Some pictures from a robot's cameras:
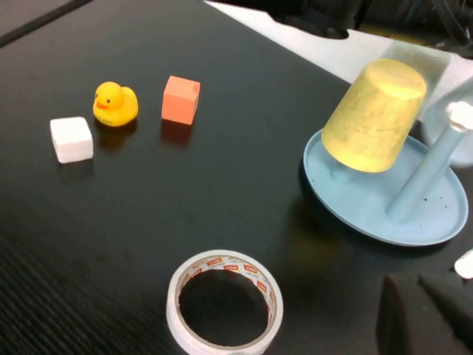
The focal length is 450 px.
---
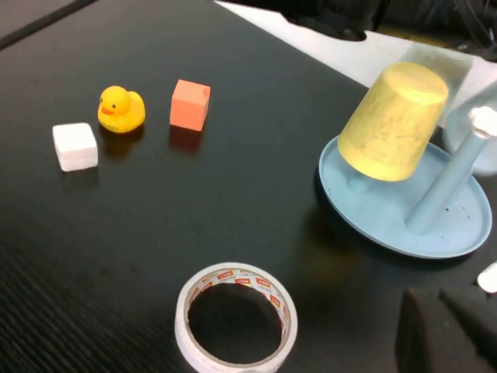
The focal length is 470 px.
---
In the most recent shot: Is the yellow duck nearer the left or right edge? left
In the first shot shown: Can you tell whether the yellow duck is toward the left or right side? left
